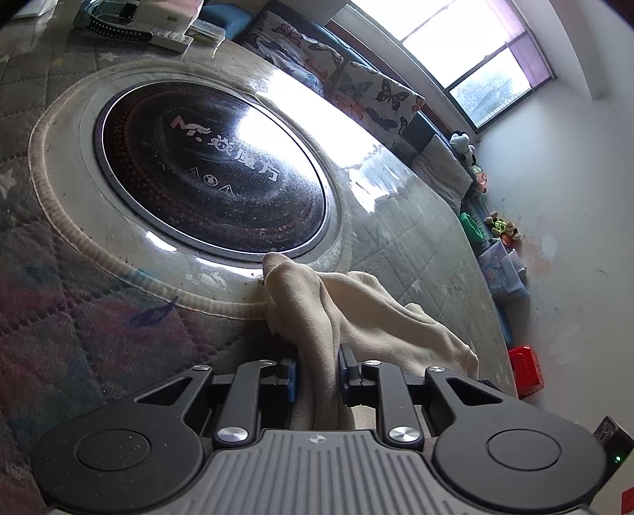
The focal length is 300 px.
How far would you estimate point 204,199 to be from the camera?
0.194m

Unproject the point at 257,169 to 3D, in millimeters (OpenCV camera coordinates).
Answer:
(-56, -100, 252)

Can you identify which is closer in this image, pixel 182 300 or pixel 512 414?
pixel 512 414

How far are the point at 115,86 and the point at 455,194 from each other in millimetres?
2490

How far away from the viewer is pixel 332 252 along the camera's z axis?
0.851ft

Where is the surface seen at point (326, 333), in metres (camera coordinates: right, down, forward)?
(0.004, 0.027, 0.141)

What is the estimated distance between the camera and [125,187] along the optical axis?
151 mm

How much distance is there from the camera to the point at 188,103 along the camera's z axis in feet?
0.759

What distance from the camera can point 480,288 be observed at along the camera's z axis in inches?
22.33

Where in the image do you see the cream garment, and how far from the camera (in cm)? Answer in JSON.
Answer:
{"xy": [349, 312], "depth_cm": 19.1}

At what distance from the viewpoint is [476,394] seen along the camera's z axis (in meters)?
0.078

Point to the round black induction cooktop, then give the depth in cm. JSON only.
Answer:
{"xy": [209, 174], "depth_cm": 20.8}

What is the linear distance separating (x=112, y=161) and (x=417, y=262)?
361 mm

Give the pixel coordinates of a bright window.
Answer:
(468, 52)

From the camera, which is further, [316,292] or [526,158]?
[526,158]

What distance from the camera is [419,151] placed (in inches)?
81.71

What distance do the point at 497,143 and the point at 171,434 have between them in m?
3.439

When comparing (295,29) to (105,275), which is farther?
(295,29)

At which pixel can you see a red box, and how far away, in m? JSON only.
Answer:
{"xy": [525, 370], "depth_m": 1.408}

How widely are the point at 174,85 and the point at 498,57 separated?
3350 mm

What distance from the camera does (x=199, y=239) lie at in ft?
0.574
